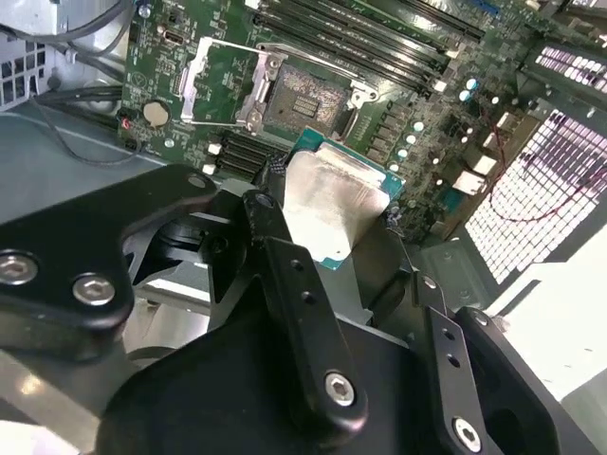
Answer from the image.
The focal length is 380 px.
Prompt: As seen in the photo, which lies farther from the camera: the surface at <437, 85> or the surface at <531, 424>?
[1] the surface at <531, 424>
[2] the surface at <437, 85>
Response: 2

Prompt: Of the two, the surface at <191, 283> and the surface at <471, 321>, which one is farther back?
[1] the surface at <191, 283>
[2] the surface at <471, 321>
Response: 1

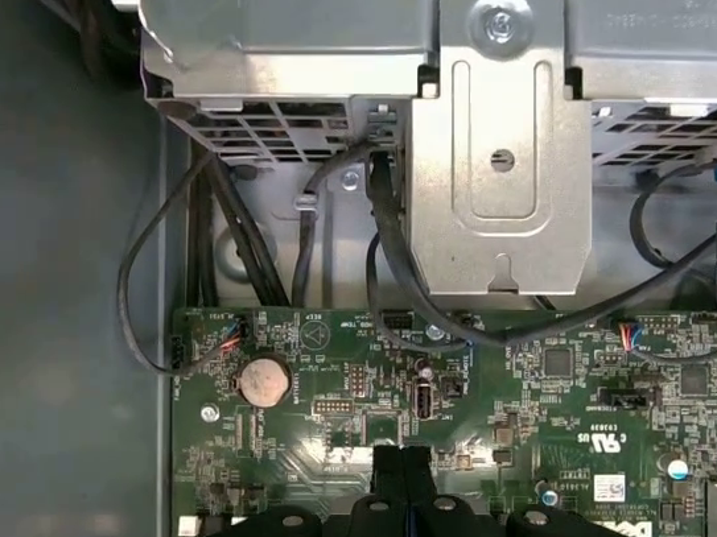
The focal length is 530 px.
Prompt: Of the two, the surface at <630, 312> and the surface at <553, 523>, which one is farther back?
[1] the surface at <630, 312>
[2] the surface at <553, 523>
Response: 1

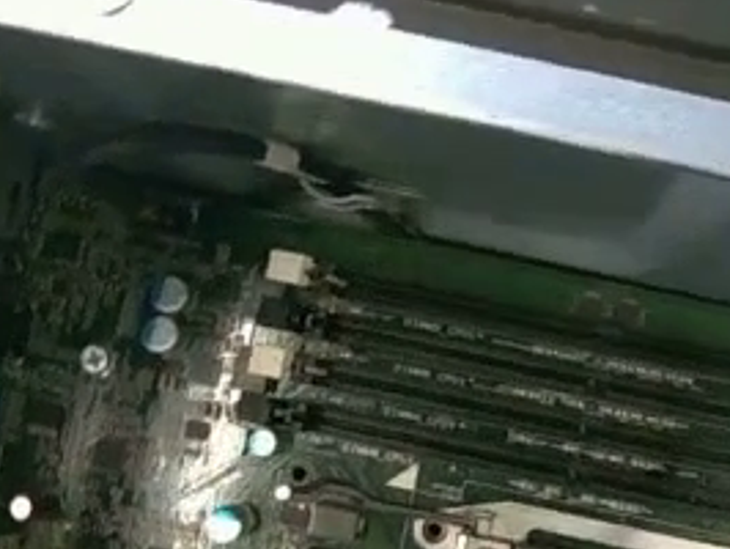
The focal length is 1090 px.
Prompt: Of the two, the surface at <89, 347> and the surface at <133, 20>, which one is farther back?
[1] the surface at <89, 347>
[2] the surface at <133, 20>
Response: 1

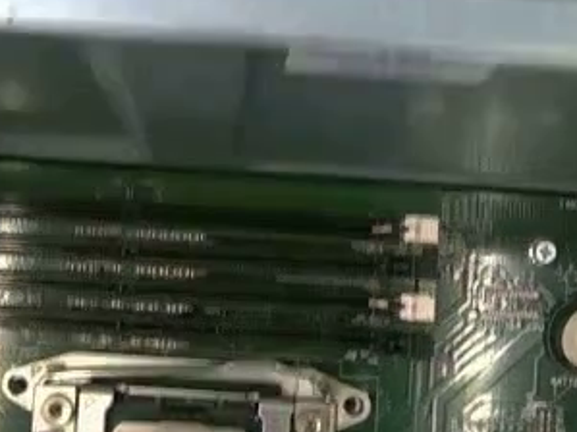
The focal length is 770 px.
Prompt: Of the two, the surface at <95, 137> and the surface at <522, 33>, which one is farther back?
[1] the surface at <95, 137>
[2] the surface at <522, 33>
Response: 1

